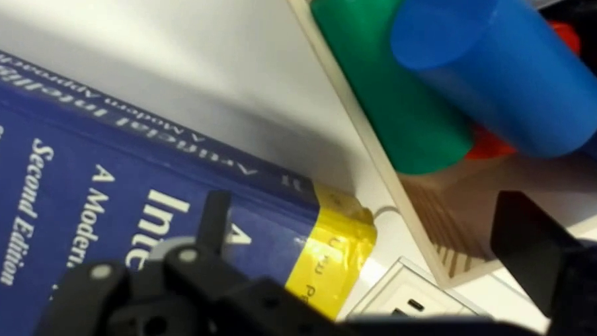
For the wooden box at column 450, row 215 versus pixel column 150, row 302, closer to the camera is pixel column 150, row 302.
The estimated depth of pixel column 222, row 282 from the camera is 4in.
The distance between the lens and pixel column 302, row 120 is 8in.
